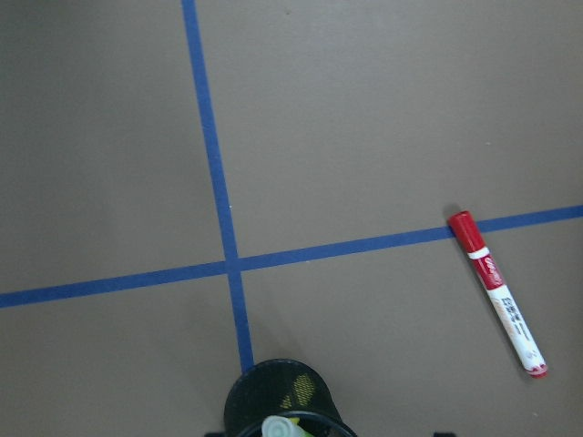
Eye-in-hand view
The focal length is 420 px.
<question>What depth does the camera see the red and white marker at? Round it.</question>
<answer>about 32 cm</answer>
